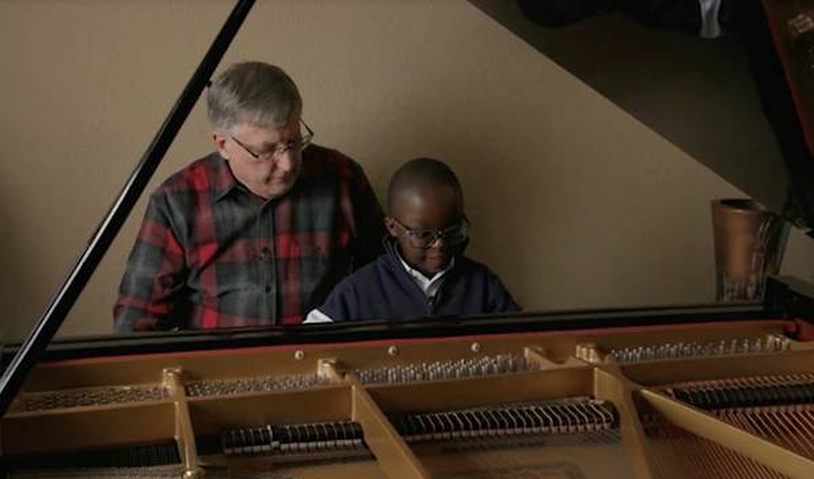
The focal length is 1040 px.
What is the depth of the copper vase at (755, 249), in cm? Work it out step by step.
Edges: (747, 198), (747, 301)
Physical size ≈ 26.0 cm
Size in the image = 301 - 198 = 103 px
Depth = focal length · physical size / size in the image = 1040 · 26.0 / 103 = 262.5 cm
